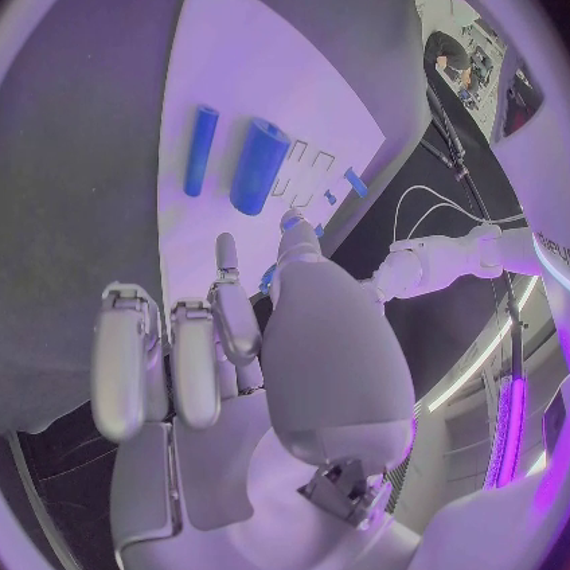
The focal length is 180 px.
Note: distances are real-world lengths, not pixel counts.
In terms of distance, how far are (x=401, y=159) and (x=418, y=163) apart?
0.15 metres

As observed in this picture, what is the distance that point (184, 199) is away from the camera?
0.412 feet

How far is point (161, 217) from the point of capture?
4.69 inches

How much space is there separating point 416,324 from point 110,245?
113.4cm

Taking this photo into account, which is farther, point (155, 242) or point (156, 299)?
point (156, 299)

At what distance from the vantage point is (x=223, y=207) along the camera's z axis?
16.4cm

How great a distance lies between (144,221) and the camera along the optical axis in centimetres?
11.2

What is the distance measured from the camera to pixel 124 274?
126 mm

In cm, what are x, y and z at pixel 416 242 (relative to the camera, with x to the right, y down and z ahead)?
(33.2, -8.4, 39.0)

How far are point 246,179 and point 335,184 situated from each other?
0.21 metres

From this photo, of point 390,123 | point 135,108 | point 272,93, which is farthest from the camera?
point 390,123

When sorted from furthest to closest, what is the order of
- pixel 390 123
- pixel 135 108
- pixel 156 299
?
pixel 390 123, pixel 156 299, pixel 135 108

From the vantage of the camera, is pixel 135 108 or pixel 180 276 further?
pixel 180 276

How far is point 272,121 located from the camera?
12.9 cm

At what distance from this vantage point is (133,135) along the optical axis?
0.220ft

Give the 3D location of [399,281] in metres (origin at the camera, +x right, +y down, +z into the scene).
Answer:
(0.262, -0.006, 0.371)

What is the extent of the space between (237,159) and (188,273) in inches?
4.77

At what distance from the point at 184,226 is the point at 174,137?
0.233ft

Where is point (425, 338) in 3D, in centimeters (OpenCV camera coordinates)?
(77.5, 22.8, 82.2)

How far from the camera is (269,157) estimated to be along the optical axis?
120 millimetres

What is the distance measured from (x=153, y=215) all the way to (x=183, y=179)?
0.03m

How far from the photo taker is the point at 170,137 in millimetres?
84

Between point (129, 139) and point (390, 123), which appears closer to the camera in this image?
point (129, 139)
